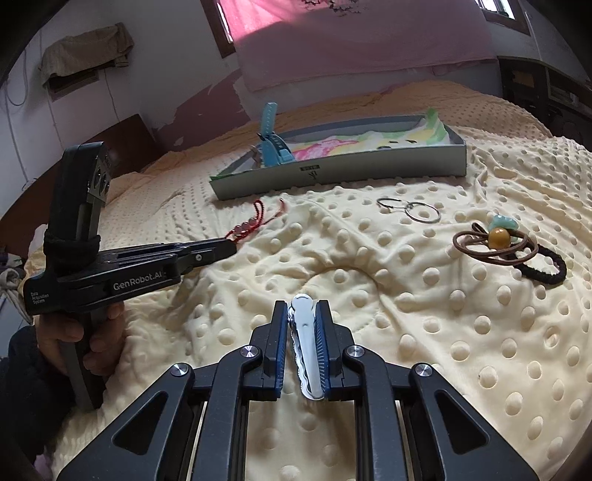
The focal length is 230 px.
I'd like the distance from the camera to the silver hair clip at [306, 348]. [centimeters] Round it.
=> 10 cm
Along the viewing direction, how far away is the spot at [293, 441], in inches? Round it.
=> 3 in
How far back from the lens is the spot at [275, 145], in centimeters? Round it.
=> 28 cm
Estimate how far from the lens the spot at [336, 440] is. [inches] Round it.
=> 3 in
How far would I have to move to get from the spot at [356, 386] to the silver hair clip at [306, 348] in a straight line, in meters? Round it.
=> 0.04 m
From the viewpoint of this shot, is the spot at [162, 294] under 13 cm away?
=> Nope
